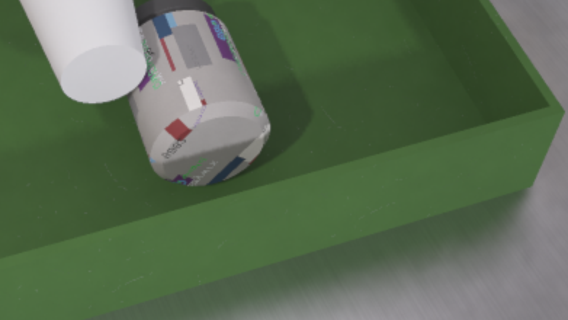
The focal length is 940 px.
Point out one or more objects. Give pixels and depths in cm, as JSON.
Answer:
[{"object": "cup", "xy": [80, 5], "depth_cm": 53.3}]

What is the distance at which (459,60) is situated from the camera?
2.122 feet

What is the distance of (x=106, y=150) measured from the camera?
607 millimetres

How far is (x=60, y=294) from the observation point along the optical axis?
1.667 feet

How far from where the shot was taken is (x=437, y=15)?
0.662 m

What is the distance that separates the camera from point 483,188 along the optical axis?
585 mm
